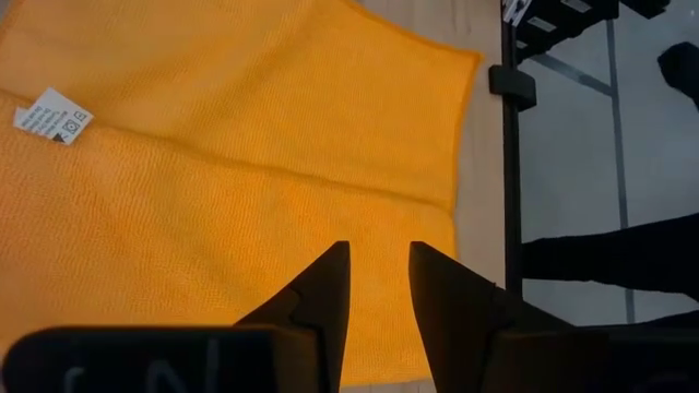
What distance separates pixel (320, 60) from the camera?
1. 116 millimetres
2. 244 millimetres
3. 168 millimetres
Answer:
2
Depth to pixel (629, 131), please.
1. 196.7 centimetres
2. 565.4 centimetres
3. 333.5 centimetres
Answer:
1
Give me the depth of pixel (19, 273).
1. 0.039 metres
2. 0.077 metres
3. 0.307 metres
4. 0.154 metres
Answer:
4
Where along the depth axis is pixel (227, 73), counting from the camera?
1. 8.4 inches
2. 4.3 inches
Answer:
1
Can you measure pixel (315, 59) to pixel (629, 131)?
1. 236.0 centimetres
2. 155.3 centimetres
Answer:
1
